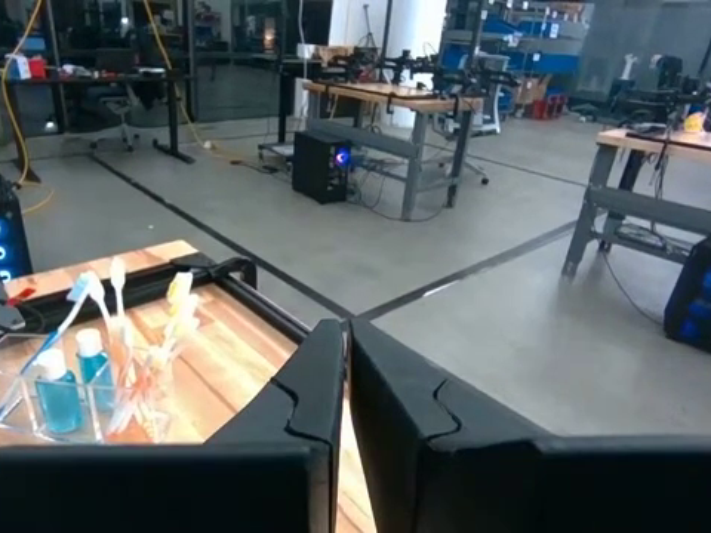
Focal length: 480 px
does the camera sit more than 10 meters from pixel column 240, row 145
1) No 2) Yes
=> 1)
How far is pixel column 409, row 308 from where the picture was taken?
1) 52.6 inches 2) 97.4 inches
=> 2)
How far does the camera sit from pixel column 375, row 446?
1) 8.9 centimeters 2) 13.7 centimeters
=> 1)
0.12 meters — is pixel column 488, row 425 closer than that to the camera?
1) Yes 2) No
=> 1)
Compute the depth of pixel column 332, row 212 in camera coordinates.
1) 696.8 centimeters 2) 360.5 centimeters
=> 2)
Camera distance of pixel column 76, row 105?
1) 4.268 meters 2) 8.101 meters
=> 1)
